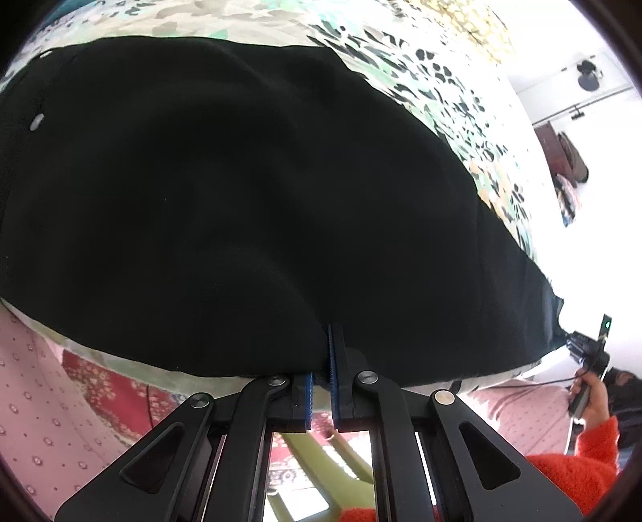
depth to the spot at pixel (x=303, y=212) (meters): 0.129
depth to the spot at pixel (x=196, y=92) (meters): 0.098
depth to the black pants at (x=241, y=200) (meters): 0.116
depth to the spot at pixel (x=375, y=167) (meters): 0.154
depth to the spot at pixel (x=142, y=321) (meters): 0.087
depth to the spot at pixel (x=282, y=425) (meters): 0.062
